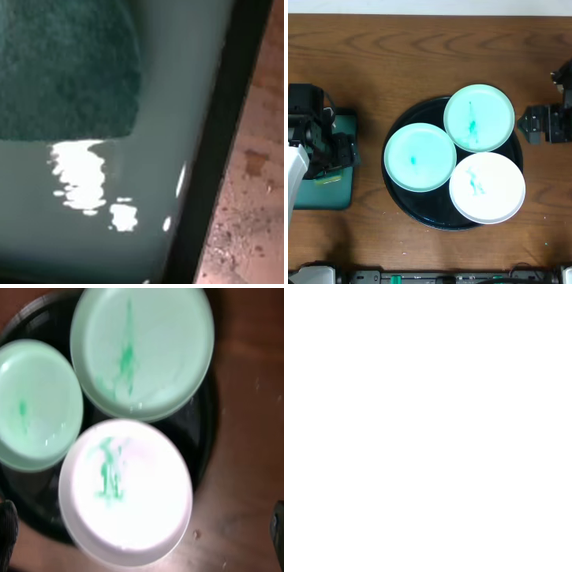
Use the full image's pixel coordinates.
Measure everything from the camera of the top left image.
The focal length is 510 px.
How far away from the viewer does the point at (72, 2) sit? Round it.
18cm

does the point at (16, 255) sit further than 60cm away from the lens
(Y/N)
N

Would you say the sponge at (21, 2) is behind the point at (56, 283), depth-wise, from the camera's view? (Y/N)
N

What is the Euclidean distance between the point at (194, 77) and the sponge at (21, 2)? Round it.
7cm

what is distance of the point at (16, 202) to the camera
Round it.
23cm

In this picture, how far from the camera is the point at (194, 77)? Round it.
21cm

